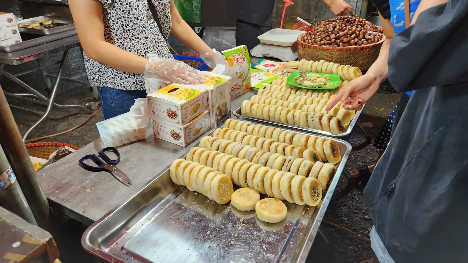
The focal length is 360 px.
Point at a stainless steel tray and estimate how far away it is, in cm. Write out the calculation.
Position in the image: (299, 127)
Endpoints: (233, 114), (352, 129)
Size in pixels = sqrt((352 - 233)**2 + (129 - 114)**2) = 120 px
Real size ~ 40.6 cm
Distance from the camera = focal length * real size / size in pixels = 360 * 40.6 / 120 = 121.8 cm
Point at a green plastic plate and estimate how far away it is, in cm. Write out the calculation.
Position in the image: (332, 79)
Endpoints: (287, 80), (340, 81)
Size in pixels = sqrt((340 - 287)**2 + (81 - 80)**2) = 53 px
Real size ~ 21.6 cm
Distance from the camera = focal length * real size / size in pixels = 360 * 21.6 / 53 = 146.7 cm
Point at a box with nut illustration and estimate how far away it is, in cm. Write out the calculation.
Position in the image: (177, 103)
Endpoints: (149, 107), (207, 99)
Size in pixels = sqrt((207 - 149)**2 + (107 - 99)**2) = 59 px
Real size ~ 17.4 cm
Distance from the camera = focal length * real size / size in pixels = 360 * 17.4 / 59 = 106.2 cm
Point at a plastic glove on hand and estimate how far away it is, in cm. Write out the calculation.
Position in the image: (172, 71)
Endpoints: (146, 64), (206, 79)
Size in pixels = sqrt((206 - 146)**2 + (79 - 64)**2) = 62 px
Real size ~ 19.8 cm
Distance from the camera = focal length * real size / size in pixels = 360 * 19.8 / 62 = 115.0 cm
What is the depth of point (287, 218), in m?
0.94
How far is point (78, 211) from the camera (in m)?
0.92
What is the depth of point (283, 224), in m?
0.92
